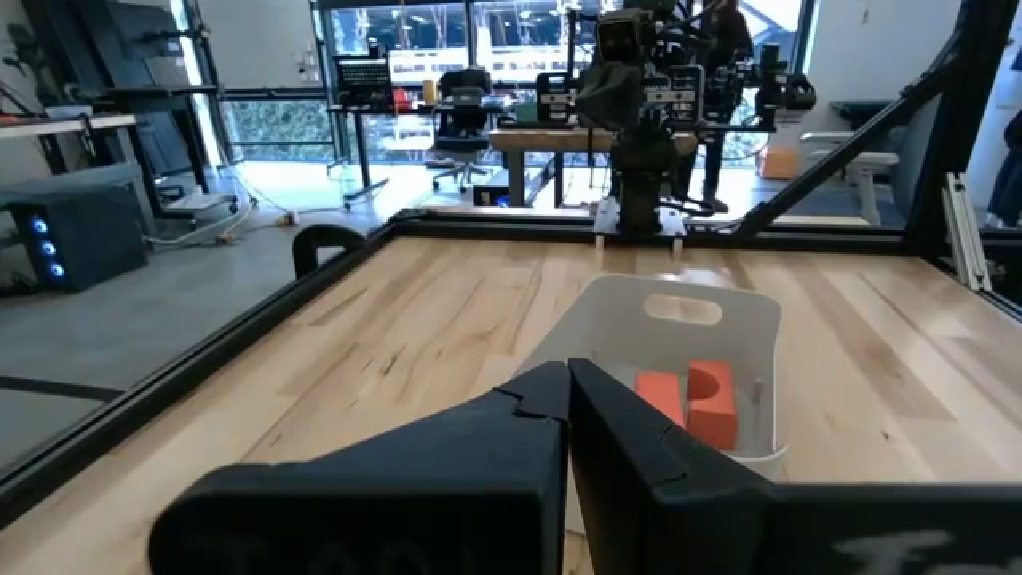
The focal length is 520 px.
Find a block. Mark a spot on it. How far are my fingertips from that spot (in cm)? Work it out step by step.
Where the fingertips would meet: at (564, 382), depth ≈ 11.0 cm
Block: at (711, 390), depth ≈ 36.2 cm
Forward = object depth - fingertip depth = 36.2 - 11.0 = 25.2 cm
Right of the fingertips ≈ 12.7 cm
Down from the fingertips ≈ 5.0 cm
Total distance = √(forward² + right² + down²) = √(25.2² + 12.7² + 5.0²) = 28.7 cm
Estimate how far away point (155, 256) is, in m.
3.29
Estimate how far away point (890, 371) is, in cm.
42.8
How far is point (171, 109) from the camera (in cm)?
370.5
